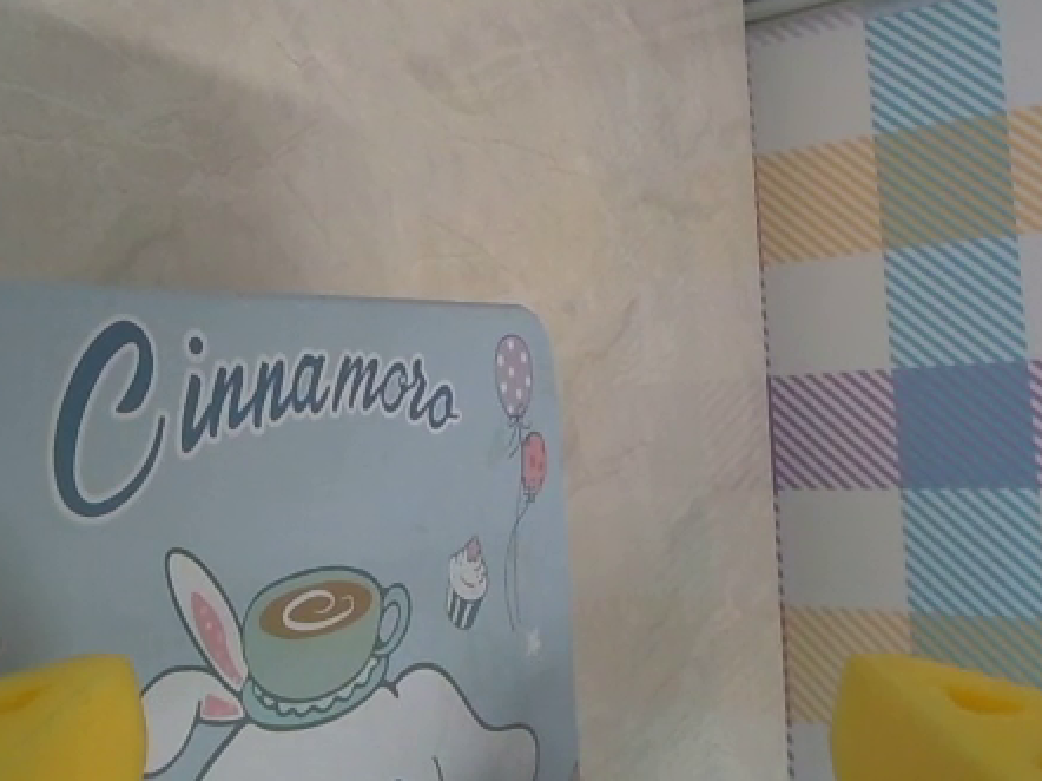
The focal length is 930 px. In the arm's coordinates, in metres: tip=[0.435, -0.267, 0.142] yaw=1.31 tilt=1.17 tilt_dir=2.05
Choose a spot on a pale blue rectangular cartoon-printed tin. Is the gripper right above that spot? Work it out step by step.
Pale blue rectangular cartoon-printed tin: at (286, 503)
Where the gripper would land: (177, 679)
Gap right in the image ≈ 0.017 m
Gap up in the image ≈ 0.022 m
Image right, in the arm's axes = (cos(yaw), sin(yaw)) = (cos(1.31), sin(1.31)) = (0.258, 0.966)
Image up, in the arm's axes = (-sin(yaw), cos(yaw)) = (-0.966, 0.258)
Move = gap right × image right + gap up × image up = 0.017 × (0.258, 0.966) + 0.022 × (-0.966, 0.258) = (-0.017, 0.022) m
Goal = tip + move = (0.435, -0.267) + (-0.017, 0.022) = (0.418, -0.245) m
Distance to move = √((-0.017)² + 0.022²) = 0.028 m
Lined up (within 0.02 m)? 0.028 ≥ 0.02, so no
